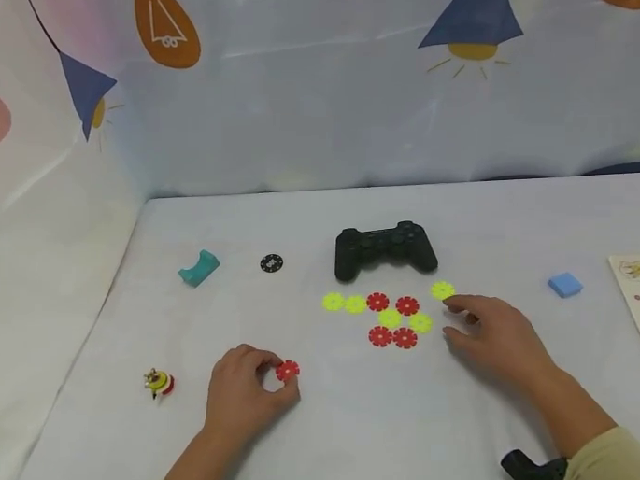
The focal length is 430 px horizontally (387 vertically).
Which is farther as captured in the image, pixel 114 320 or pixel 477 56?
pixel 114 320

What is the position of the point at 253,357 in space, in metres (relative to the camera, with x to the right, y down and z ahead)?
(-0.087, 0.168, 0.556)

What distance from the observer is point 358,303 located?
2.126ft

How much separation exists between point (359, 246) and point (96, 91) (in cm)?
47.1

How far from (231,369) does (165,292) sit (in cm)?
23.4

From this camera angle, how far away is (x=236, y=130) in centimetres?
70.6

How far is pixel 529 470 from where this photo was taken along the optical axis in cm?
45.2

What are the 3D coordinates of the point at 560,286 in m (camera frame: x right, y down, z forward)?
(0.329, 0.070, 0.612)

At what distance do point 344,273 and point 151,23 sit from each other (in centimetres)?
48.8

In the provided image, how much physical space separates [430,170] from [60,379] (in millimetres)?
702

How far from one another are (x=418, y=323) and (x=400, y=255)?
11.0 cm

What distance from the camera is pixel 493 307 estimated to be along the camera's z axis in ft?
1.727

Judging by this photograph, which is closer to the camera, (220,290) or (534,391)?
(534,391)

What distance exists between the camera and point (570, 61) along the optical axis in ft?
1.987

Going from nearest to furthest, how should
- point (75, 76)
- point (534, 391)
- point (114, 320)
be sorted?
point (534, 391) < point (75, 76) < point (114, 320)

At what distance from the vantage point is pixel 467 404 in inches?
21.98

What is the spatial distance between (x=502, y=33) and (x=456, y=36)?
57 millimetres

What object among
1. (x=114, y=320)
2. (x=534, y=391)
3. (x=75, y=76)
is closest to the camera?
(x=534, y=391)

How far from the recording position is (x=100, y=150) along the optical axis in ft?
2.058

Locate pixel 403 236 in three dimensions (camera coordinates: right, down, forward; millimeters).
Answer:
(125, -7, 650)

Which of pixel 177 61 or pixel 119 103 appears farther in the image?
pixel 119 103

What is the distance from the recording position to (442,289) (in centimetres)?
64.5

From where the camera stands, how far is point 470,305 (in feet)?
1.826
